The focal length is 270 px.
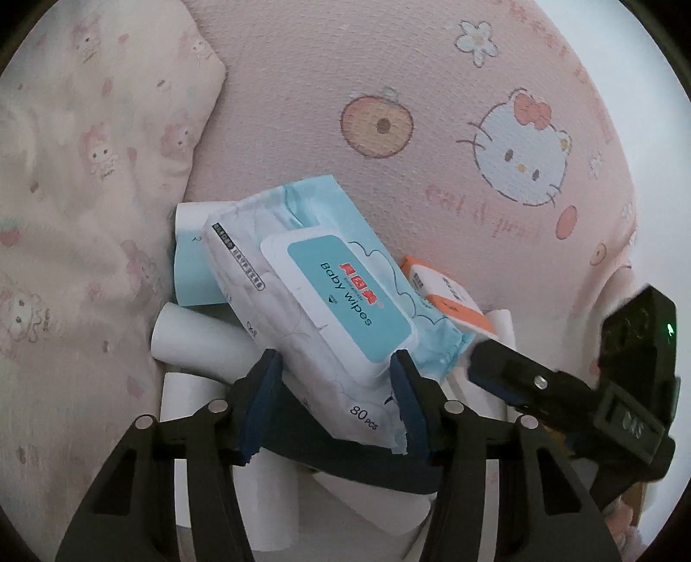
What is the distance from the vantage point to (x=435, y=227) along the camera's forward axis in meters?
0.287

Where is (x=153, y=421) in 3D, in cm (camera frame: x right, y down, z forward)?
(-6.2, 4.4, 6.3)

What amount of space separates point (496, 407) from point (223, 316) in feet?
1.055

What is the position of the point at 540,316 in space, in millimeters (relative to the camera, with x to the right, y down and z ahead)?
(368, 50, 394)

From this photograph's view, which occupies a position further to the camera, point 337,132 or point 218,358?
point 337,132

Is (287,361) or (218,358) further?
(218,358)

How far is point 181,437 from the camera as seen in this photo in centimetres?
6.3

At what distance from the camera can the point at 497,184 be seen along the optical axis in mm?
266

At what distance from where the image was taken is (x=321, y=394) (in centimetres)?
11.4

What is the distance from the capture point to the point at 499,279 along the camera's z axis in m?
0.337

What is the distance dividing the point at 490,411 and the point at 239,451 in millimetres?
306

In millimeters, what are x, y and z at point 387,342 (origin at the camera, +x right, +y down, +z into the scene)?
(22, 27, 130)

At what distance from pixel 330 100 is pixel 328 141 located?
42 mm

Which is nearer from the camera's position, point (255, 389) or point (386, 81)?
point (255, 389)

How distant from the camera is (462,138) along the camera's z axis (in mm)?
233

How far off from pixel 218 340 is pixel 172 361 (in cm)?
3.8

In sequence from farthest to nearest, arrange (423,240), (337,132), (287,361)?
(423,240)
(337,132)
(287,361)

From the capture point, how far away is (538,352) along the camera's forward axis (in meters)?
0.384

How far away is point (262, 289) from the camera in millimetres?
121

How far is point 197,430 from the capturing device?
6.4cm

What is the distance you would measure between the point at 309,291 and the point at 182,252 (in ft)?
0.382

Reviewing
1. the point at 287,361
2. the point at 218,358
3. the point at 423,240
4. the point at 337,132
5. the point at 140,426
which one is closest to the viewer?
the point at 140,426

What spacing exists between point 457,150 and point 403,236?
117 mm
